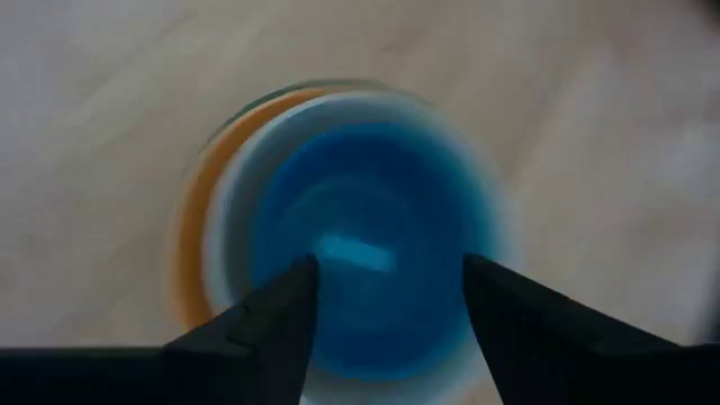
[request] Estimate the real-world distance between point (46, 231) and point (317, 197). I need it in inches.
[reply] 5.7
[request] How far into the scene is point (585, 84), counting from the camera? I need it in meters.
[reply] 0.338
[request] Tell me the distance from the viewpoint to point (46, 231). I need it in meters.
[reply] 0.192
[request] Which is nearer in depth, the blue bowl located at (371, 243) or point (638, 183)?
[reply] blue bowl located at (371, 243)
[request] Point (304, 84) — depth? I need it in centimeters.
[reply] 24.9
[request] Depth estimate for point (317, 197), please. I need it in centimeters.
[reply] 20.0
